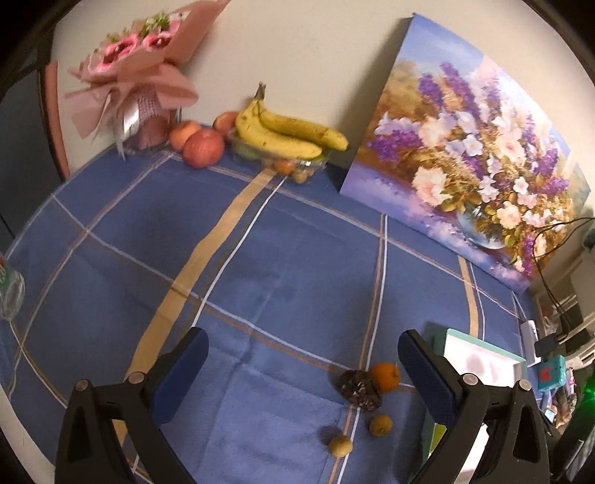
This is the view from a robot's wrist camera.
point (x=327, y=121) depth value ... 393mm
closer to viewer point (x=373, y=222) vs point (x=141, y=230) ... point (x=141, y=230)
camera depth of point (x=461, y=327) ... 296mm
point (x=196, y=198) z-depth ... 314mm
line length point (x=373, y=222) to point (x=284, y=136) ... 223mm
